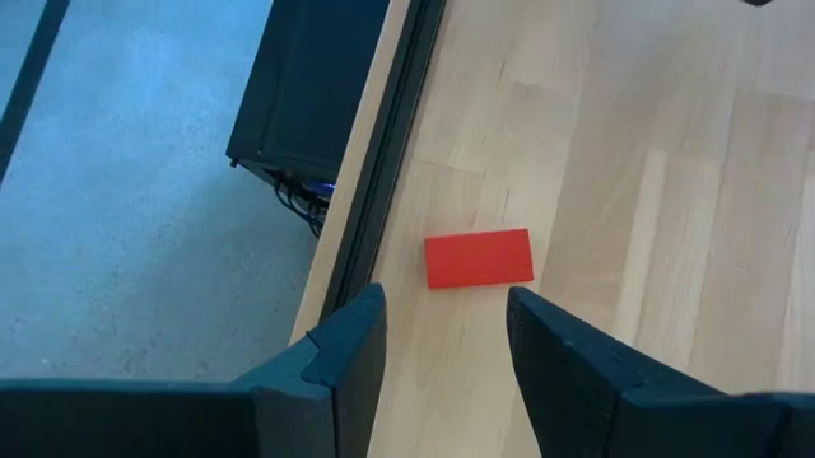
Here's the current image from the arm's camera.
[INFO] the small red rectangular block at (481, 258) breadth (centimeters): 3
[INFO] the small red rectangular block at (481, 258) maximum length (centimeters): 6
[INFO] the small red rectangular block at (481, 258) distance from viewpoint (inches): 9
